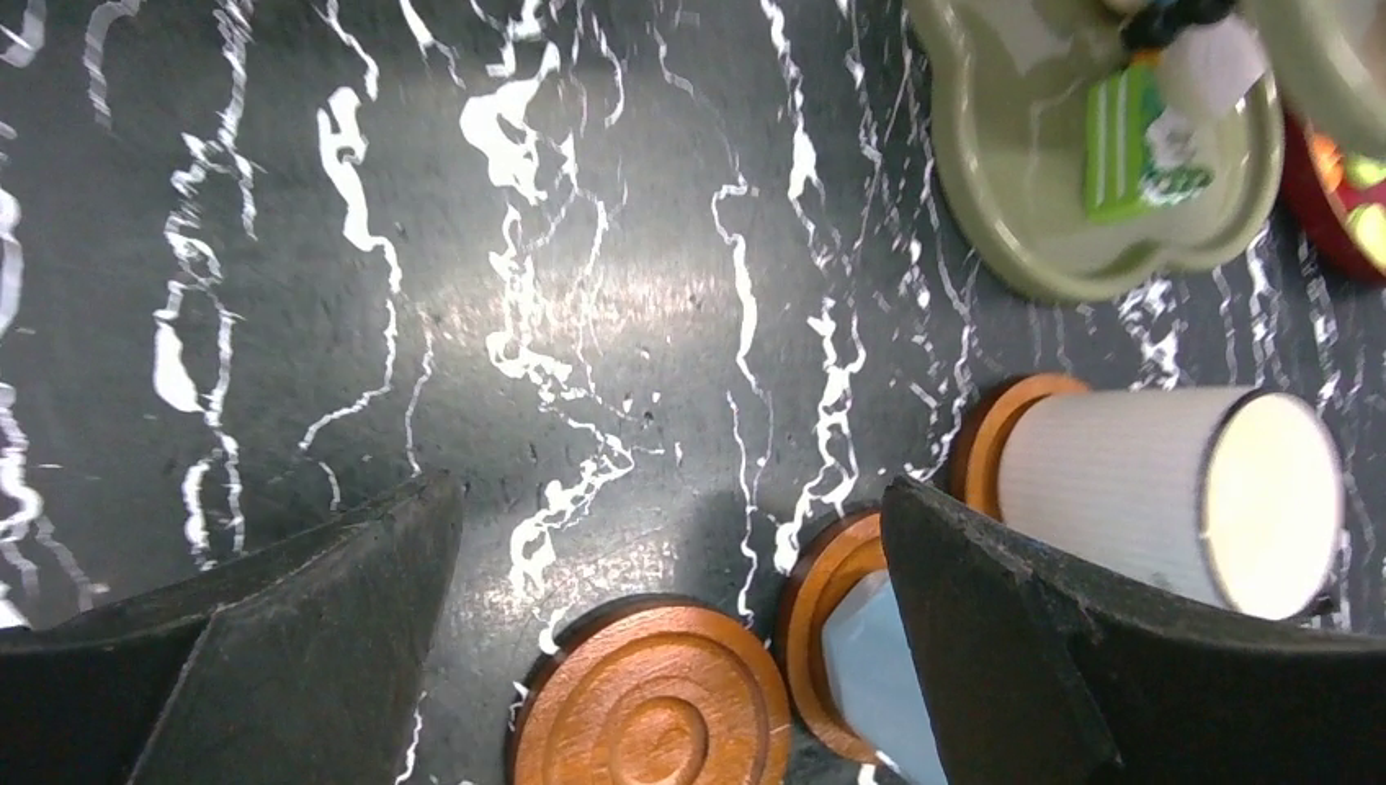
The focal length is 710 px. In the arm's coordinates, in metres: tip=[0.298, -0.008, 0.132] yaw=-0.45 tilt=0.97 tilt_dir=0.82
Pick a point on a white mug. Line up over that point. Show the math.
White mug: pixel (1175, 483)
Spot straight below the gripper: (544, 457)
Gap right in the picture ≈ 0.204 m
Gap up in the picture ≈ -0.008 m
Picture right, in the arm's axes = (cos(yaw), sin(yaw)) = (cos(-0.45), sin(-0.45)) = (0.900, -0.435)
Picture up, in the arm's axes = (-sin(yaw), cos(yaw)) = (0.435, 0.900)
Move = gap right * picture right + gap up * picture up = 0.204 * (0.900, -0.435) + (-0.008) * (0.435, 0.900) = (0.180, -0.096) m
Goal = tip + move = (0.298, -0.008) + (0.180, -0.096) = (0.478, -0.104) m
Distance to move = sqrt(0.180^2 + (-0.096)^2) = 0.204 m
Lined up before the move (within 0.02 m)? 0.204 >= 0.02, so no
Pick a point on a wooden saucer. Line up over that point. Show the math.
Wooden saucer: pixel (656, 707)
Spot straight below the gripper: (544, 457)
Gap right in the picture ≈ 0.043 m
Gap up in the picture ≈ -0.095 m
Picture right, in the arm's axes = (cos(yaw), sin(yaw)) = (cos(-0.45), sin(-0.45)) = (0.900, -0.435)
Picture up, in the arm's axes = (-sin(yaw), cos(yaw)) = (0.435, 0.900)
Move = gap right * picture right + gap up * picture up = 0.043 * (0.900, -0.435) + (-0.095) * (0.435, 0.900) = (-0.003, -0.104) m
Goal = tip + move = (0.298, -0.008) + (-0.003, -0.104) = (0.295, -0.112) m
Distance to move = sqrt((-0.003)^2 + (-0.104)^2) = 0.104 m
Lined up before the move (within 0.02 m)? 0.104 >= 0.02, so no
